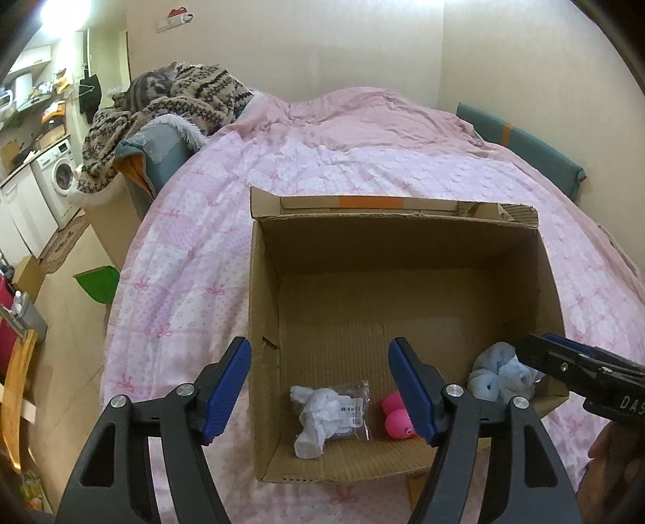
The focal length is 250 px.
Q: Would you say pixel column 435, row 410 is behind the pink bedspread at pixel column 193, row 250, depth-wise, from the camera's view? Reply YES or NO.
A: NO
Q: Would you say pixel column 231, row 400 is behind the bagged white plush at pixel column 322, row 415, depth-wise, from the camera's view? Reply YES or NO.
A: NO
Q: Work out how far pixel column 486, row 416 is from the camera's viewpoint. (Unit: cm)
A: ~6.0 cm
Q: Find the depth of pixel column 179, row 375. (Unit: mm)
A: ~227 mm
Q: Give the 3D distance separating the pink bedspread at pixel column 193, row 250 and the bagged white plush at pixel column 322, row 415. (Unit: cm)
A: ~28.6 cm
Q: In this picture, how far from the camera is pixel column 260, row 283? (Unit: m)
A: ~0.175 m
